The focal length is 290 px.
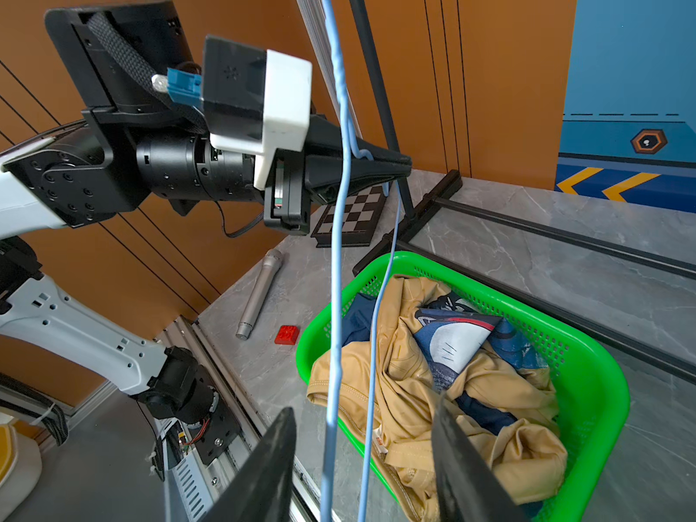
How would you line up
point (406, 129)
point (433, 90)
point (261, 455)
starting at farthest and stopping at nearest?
1. point (406, 129)
2. point (433, 90)
3. point (261, 455)

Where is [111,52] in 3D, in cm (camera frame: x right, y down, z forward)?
(-14.2, -11.7, 18.2)

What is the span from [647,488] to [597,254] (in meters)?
0.328

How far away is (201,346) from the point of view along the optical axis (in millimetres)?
708

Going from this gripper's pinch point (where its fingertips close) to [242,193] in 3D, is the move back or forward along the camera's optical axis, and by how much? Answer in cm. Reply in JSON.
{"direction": "forward", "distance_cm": 13.6}

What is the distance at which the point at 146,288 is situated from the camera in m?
0.742

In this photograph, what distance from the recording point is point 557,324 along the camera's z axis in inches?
13.61

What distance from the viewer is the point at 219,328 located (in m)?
0.723

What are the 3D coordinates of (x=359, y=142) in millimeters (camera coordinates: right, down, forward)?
(9, -79, 207)

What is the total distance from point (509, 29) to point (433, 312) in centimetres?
52.1

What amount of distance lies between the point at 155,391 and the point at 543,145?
0.841 m

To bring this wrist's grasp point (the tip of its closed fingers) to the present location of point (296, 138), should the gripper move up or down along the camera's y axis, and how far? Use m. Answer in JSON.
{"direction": "up", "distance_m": 0.104}

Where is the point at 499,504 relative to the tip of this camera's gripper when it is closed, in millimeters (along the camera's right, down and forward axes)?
(25, -2, -37)

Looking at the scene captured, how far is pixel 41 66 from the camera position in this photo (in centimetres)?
52.8

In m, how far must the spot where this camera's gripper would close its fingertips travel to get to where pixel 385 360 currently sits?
0.260

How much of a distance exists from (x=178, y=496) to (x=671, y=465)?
2.184ft

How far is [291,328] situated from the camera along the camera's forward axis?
0.615m

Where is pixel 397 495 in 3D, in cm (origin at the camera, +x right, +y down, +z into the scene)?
(5.4, 23.4, 31.5)

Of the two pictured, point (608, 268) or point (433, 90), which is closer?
point (608, 268)

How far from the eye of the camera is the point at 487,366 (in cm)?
34.4

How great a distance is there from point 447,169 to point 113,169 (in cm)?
77.7

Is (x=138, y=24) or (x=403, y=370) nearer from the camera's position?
(x=138, y=24)

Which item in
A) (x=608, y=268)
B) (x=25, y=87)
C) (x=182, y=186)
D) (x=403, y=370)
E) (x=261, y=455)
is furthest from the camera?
(x=25, y=87)

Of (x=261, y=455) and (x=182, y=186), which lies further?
(x=182, y=186)

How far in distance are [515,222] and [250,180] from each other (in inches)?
21.44

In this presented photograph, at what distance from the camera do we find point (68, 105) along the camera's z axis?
1.846 feet

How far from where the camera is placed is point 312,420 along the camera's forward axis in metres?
0.487
